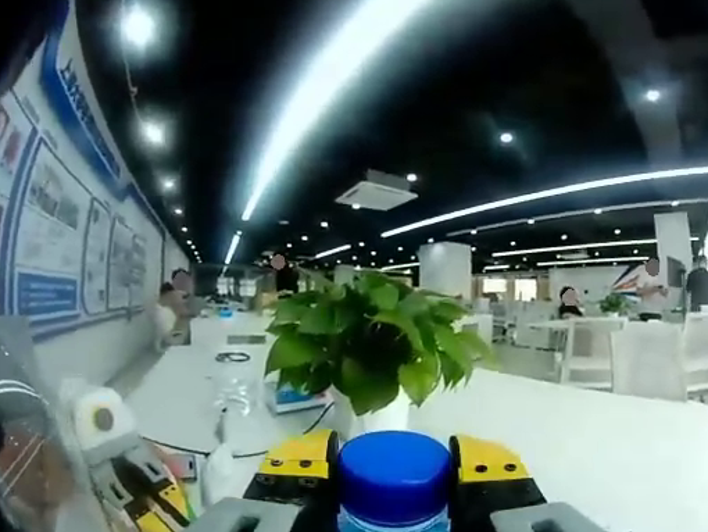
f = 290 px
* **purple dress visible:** Nope.
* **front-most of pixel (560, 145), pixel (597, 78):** Pixel (597, 78).
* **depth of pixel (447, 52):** 1.82 meters.
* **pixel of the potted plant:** (367, 341)
